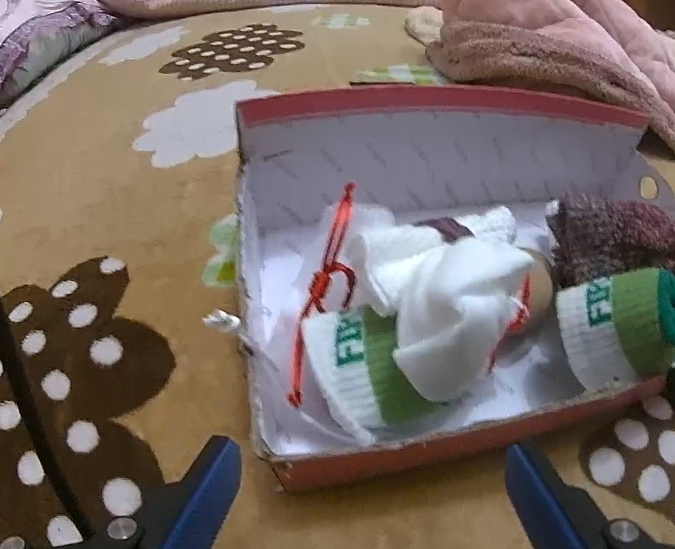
**Give the depth of the open red cardboard box seen at (443, 104) relative to the camera. (in cm) Roughly is fine. Don't use digits.**
Twenty-one centimetres.

**Give the depth of pixel (293, 360) relative to the camera. (in cm) Roughly is fine. Don't use digits.**
Seventeen centimetres.

**Give the depth of pixel (389, 454) relative to the camera. (in cm) Roughly is fine. Don't use digits.**
Thirteen centimetres.

**Give the depth of pixel (627, 98) relative to the camera. (in cm) Roughly is fine. Don't use digits.**
Thirty-three centimetres.

**Give the depth of pixel (492, 252) relative to the camera. (in cm) Roughly is fine. Don't use digits.**
Twelve centimetres.

**Give the depth of pixel (665, 119) relative to the camera. (in cm) Roughly is fine. Don't use digits.**
Thirty-four centimetres.

**From where this photo was taken, how far away is pixel (407, 425)? (in cm) Roughly is fine. Don't use digits.**
Sixteen centimetres.

**From the open red cardboard box seen at (443, 104), how far is pixel (407, 425)? (in cm) Roughly is fine. Don't use digits.**
Seventeen centimetres.

